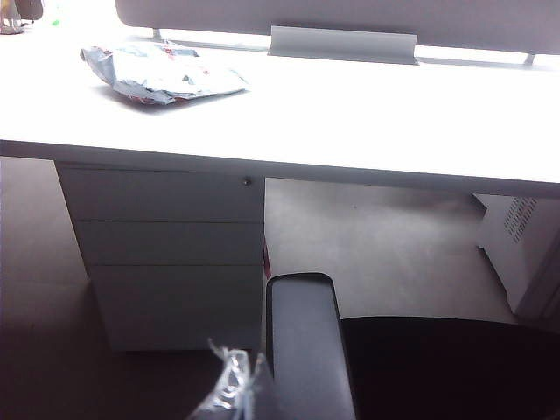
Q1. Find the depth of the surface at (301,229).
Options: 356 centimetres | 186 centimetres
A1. 186 centimetres

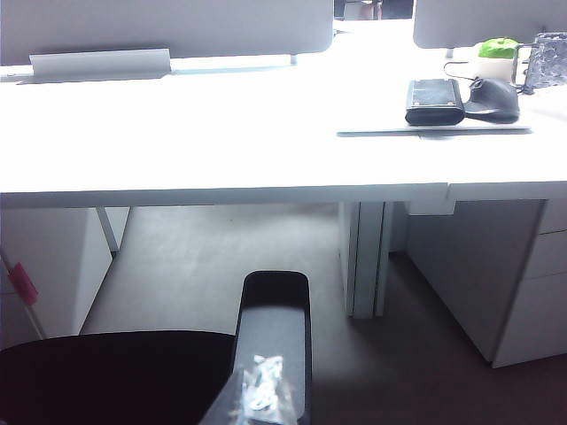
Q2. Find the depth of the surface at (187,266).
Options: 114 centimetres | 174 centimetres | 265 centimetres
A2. 174 centimetres

